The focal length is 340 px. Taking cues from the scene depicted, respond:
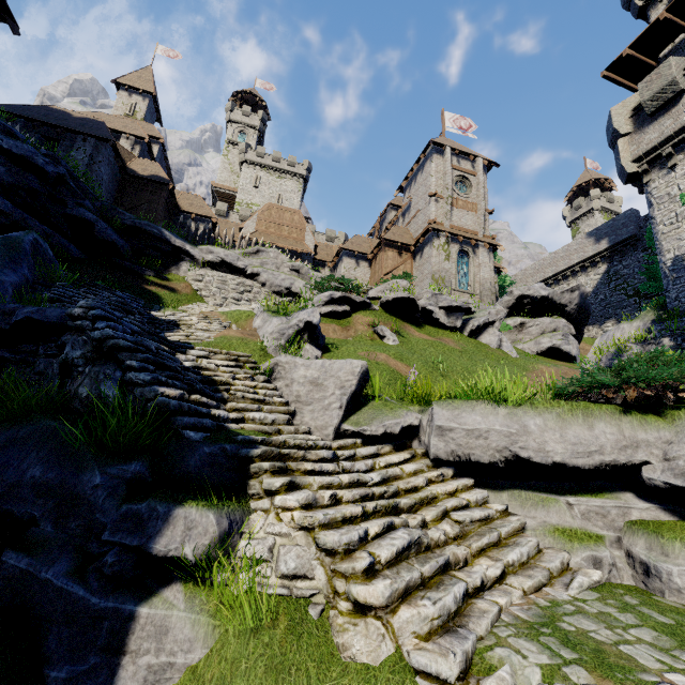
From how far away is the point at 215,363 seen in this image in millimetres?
8023

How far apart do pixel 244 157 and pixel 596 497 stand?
61303mm

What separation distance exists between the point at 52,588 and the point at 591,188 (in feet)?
259

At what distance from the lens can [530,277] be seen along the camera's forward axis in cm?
3878

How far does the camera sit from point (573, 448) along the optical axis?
17.9 feet

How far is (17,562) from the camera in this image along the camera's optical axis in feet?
13.2

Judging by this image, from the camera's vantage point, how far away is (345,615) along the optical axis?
3.23 m

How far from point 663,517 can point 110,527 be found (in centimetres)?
739

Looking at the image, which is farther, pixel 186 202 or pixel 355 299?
pixel 186 202

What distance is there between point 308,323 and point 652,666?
356 inches

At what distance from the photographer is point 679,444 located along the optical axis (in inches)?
200

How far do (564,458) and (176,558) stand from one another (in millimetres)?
5584

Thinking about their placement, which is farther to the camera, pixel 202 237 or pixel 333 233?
pixel 333 233

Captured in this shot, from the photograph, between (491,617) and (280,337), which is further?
(280,337)

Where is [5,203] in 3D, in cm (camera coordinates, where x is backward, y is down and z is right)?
(-1263, -511, -1242)

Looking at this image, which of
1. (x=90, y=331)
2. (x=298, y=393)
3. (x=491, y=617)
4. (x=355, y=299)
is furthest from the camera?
(x=355, y=299)

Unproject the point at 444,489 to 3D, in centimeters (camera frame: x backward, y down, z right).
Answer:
(-579, 249, 173)

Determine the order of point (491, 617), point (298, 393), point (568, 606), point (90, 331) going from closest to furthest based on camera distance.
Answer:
point (491, 617) → point (568, 606) → point (90, 331) → point (298, 393)

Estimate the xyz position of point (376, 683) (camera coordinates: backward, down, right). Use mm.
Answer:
(-2787, 2774, 274)

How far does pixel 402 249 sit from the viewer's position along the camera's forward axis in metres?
30.9

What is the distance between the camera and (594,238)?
3195 cm

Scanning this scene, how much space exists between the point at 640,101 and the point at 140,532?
24067mm

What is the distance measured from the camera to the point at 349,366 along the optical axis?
24.5 feet
